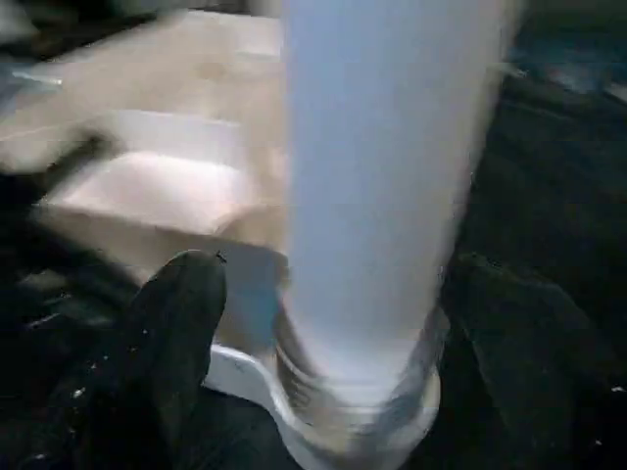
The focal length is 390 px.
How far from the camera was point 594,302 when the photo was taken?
0.191 metres

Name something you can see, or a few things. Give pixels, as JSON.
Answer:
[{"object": "leg", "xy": [383, 177]}]

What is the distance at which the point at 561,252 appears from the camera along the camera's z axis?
0.221 m

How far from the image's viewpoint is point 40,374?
15.7 centimetres

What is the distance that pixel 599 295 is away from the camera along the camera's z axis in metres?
0.195

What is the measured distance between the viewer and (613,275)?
8.11 inches
